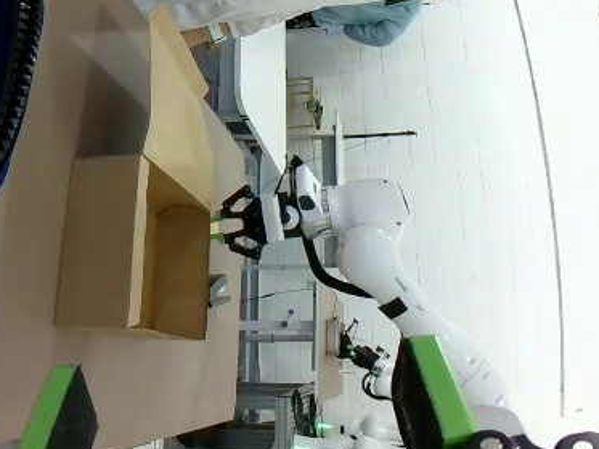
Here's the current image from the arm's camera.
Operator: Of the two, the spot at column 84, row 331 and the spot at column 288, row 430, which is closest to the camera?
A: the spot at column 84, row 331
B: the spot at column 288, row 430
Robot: A
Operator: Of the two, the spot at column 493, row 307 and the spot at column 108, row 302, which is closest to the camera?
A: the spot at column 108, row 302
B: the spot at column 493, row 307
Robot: A
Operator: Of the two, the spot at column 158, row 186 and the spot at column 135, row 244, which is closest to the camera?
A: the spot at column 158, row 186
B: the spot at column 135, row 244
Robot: B
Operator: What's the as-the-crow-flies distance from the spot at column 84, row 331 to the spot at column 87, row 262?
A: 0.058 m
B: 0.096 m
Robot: B
